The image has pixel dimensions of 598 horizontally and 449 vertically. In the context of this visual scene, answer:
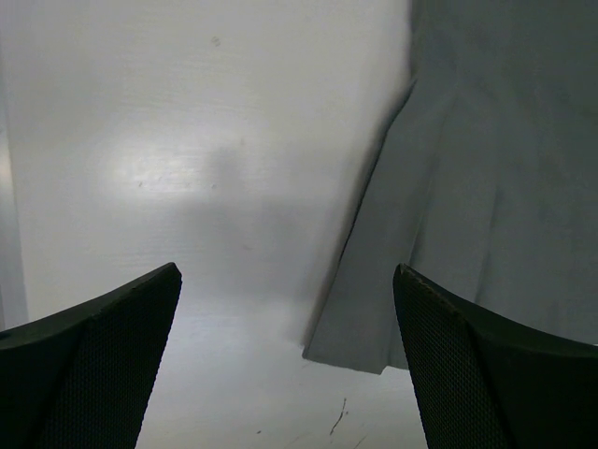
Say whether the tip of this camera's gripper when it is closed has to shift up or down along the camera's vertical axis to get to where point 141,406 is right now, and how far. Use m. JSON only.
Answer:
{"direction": "down", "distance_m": 0.039}

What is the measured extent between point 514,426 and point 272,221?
10.36 inches

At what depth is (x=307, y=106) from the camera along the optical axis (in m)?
0.312

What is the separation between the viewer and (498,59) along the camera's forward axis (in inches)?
13.41

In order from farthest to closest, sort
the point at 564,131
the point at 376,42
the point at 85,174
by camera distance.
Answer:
the point at 564,131 → the point at 376,42 → the point at 85,174

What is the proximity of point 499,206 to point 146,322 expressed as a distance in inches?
13.87

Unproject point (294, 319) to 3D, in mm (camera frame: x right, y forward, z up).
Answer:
(-4, 336, -84)

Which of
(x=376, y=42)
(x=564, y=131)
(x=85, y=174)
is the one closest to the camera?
(x=85, y=174)

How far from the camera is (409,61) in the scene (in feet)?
1.063

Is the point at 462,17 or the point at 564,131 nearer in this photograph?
the point at 462,17

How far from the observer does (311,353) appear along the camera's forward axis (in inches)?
13.06

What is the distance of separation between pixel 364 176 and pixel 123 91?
0.686ft

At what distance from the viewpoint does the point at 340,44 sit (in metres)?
0.310

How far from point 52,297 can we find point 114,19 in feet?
0.728

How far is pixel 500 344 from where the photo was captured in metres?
0.070

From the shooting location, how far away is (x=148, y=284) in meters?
0.118

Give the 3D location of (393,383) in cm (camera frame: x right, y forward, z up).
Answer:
(9.5, 36.7, -15.7)

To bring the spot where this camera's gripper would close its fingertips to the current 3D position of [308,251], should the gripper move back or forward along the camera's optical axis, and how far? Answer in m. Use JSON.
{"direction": "forward", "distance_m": 0.180}

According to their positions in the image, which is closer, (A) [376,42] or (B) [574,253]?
(A) [376,42]

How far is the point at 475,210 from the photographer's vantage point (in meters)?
0.357

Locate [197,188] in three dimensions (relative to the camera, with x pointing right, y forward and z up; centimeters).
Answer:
(-8.4, 30.3, 3.3)

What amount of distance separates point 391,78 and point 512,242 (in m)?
0.205

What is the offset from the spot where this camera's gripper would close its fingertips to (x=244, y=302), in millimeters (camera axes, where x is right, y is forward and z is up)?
(-42, 175, -49)

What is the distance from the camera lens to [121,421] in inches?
3.95

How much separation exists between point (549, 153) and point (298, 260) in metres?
0.276

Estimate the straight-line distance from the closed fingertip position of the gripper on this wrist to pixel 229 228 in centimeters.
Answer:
17.2

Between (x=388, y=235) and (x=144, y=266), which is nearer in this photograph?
(x=144, y=266)
